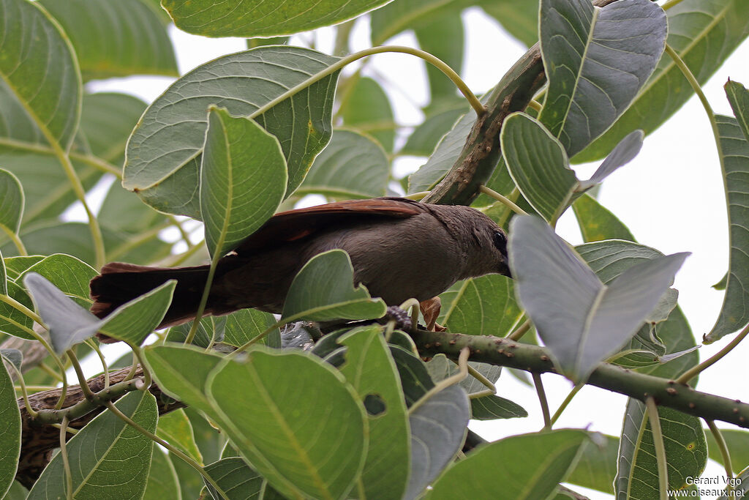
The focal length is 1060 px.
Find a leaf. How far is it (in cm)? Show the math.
Location: (240, 96)
Opposite edges: (124, 172), (337, 59)
Size in pixels = sqrt((337 - 124)^2 + (172 - 59)^2) = 241 px
Physical size: about 9.9 cm
Distance = focal length * physical size / size in pixels = 1060 * 9.9 / 241 = 43.5 cm
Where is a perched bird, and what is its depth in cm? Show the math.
Location: (303, 233)
Opposite edges: (91, 290), (504, 233)
Size in pixels = sqrt((504 - 91)^2 + (290 - 233)^2) = 417 px
Physical size: about 17.6 cm
Distance = focal length * physical size / size in pixels = 1060 * 17.6 / 417 = 44.7 cm
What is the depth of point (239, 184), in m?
0.348
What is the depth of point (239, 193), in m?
0.350
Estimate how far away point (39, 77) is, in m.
0.539
